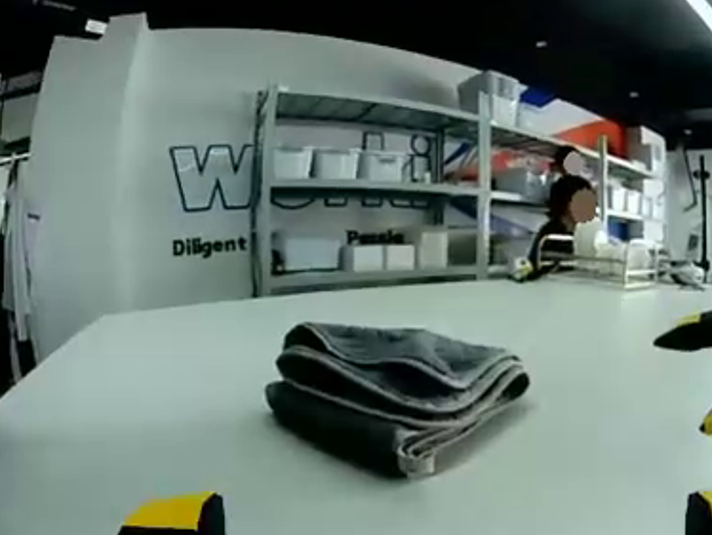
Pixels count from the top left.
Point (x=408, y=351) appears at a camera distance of 0.3 m.
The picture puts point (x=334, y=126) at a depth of 3.0 m.
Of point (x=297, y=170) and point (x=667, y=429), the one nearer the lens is point (x=667, y=429).
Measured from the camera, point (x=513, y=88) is 2.9 m away.
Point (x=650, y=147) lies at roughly 4.1 m from the camera.
